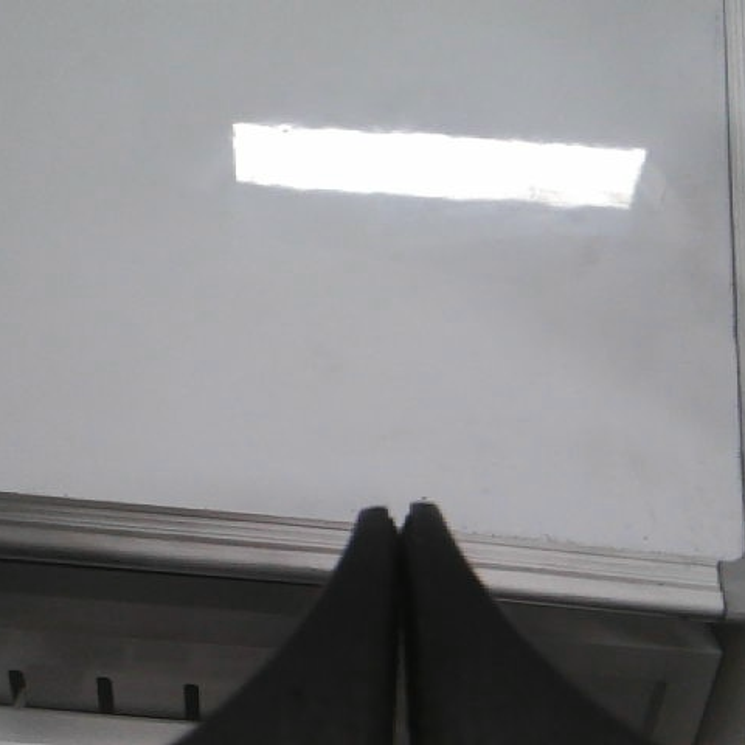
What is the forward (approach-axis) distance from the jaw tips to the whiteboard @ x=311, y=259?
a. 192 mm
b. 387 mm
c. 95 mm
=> a. 192 mm
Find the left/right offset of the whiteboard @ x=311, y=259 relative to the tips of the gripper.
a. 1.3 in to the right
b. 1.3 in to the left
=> b. 1.3 in to the left
